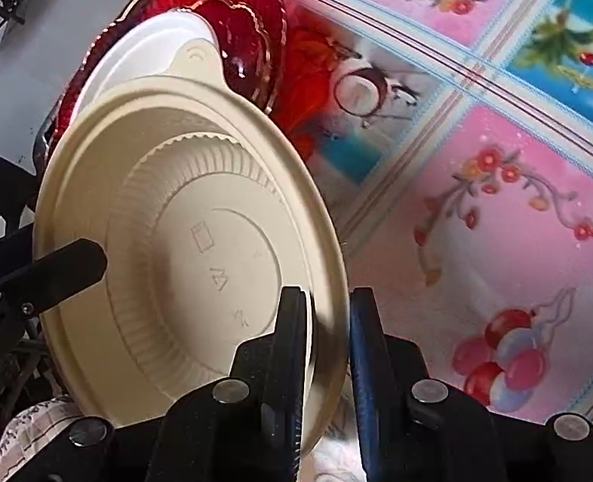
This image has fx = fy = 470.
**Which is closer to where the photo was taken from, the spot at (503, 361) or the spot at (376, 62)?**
spot at (503, 361)

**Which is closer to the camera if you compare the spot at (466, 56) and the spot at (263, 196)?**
spot at (263, 196)

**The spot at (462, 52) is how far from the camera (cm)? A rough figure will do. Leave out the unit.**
22

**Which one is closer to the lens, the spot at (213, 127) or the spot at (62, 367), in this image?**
spot at (213, 127)

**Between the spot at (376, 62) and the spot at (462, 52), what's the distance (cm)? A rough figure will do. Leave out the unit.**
5

